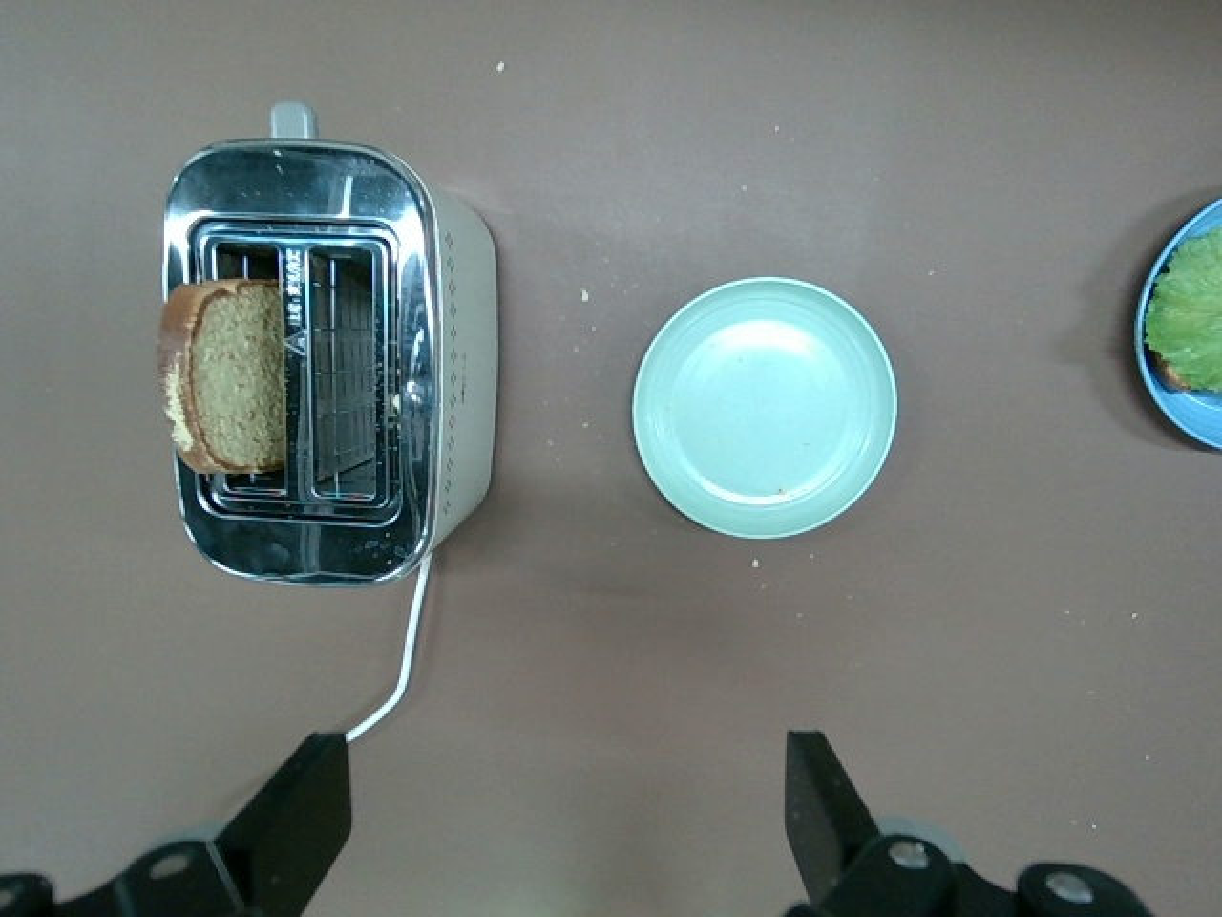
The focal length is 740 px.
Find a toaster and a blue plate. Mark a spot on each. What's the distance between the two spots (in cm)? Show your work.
Toaster: at (379, 262), depth ≈ 39.3 cm
Blue plate: at (766, 405), depth ≈ 57.4 cm
Gap in the image plane ≈ 25.1 cm
Depth gap = 57.4 - 39.3 = 18.1 cm
Distance = sqrt(gap in the image plane^2 + depth gap^2) = sqrt(25.1^2 + 18.1^2) = 30.9 cm
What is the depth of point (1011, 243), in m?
0.553
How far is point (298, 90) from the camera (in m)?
0.553
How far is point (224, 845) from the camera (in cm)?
11.4
